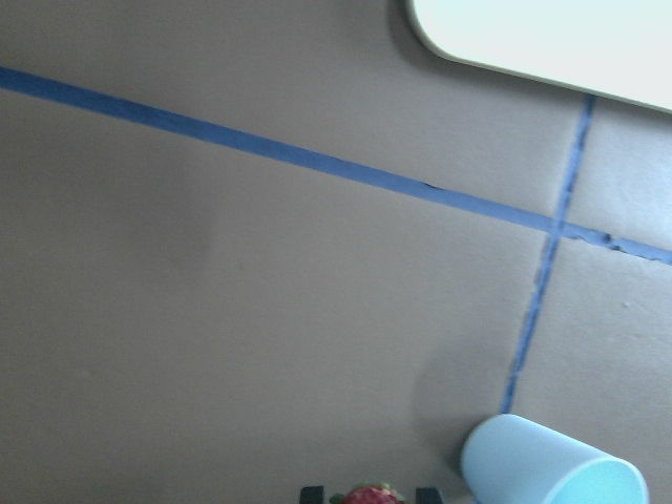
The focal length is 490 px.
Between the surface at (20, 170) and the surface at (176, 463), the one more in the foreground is the surface at (20, 170).
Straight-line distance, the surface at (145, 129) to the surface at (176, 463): 7.0 inches.
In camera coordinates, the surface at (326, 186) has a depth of 10.9 inches.
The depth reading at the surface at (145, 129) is 9.6 inches.
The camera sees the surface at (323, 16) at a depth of 10.4 inches.
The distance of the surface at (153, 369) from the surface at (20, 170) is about 4.6 inches.
